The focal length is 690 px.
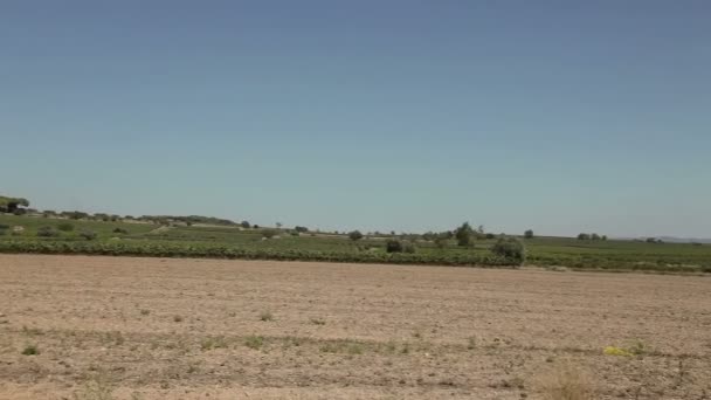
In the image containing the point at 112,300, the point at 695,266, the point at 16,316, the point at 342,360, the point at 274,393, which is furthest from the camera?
the point at 695,266

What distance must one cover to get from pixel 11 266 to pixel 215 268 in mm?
12002

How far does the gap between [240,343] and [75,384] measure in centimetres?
485

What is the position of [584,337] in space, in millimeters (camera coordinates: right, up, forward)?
(6692, -4022, 20109)

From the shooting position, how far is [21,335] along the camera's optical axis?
1653 centimetres

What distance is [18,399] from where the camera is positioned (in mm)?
10883

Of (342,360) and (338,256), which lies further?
(338,256)

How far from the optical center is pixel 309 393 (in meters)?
11.8

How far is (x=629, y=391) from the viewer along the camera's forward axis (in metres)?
12.9

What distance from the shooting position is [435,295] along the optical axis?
3181 centimetres

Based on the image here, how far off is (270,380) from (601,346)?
32.6 ft

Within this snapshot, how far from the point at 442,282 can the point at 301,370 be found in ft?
89.4

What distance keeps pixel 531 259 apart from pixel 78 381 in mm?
66477

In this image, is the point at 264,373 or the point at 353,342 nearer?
the point at 264,373

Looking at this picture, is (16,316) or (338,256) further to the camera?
(338,256)

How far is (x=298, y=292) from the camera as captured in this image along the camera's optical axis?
30.2m

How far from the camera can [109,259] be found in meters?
51.2

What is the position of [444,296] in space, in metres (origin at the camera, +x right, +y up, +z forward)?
(4.09, -4.41, 31.42)

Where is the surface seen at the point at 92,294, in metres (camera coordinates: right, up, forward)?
(-10.13, -3.63, 26.52)

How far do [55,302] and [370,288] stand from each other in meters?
15.3

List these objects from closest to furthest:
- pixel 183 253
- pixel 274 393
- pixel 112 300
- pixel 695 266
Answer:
pixel 274 393
pixel 112 300
pixel 183 253
pixel 695 266

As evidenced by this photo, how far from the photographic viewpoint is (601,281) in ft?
161

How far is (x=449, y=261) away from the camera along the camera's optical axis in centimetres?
6250
